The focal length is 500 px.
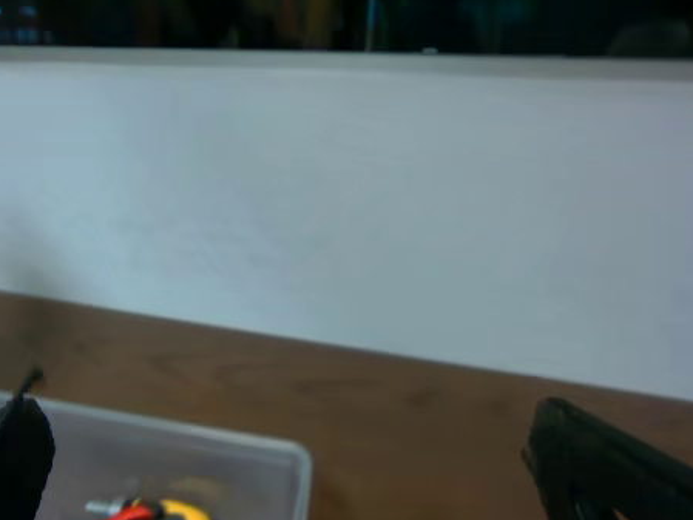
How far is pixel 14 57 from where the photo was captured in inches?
24.62

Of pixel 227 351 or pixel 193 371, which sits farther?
pixel 227 351

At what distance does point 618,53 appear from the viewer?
57.1 cm

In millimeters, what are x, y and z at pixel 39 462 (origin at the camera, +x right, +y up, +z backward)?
(-57, -37, -86)

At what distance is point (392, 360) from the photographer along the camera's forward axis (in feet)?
2.215

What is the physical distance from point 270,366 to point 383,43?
1.370ft

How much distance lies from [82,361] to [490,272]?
51.9 centimetres

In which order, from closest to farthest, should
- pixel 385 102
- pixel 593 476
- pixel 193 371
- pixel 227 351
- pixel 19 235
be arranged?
pixel 593 476 → pixel 385 102 → pixel 193 371 → pixel 227 351 → pixel 19 235

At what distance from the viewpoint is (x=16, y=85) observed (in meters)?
0.627

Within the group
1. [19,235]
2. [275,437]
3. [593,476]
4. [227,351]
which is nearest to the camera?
[593,476]

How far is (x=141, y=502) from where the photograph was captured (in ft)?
1.280

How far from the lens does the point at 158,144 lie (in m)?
0.623

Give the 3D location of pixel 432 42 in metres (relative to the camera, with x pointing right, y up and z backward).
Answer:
(0.098, 0.251, -0.591)

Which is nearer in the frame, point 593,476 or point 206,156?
point 593,476

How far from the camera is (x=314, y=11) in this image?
592mm

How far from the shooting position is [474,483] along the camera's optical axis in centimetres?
49.2

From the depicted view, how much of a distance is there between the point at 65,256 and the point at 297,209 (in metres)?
0.380

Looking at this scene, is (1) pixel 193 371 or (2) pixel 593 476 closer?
(2) pixel 593 476

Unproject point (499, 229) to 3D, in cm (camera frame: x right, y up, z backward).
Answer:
(17.4, 3.6, -60.4)

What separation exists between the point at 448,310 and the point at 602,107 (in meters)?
0.278

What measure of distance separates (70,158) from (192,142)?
0.627 ft

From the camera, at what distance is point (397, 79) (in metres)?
0.561

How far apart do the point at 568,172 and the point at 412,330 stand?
10.20 inches
